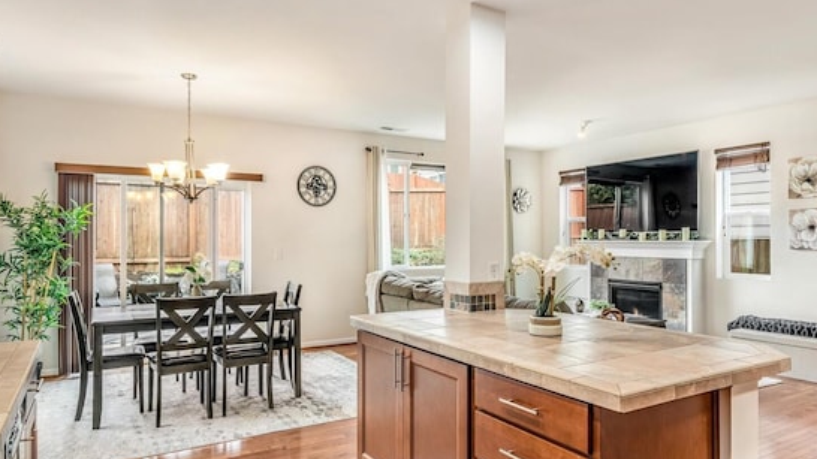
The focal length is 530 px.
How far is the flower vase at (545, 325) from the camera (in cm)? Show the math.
Edge pixels: (527, 326), (562, 326)
True size ≈ 14.7 cm
Size in pixels = 562 - 527 = 35 px
Depth = focal length · true size / size in pixels = 530 · 14.7 / 35 = 222.6 cm
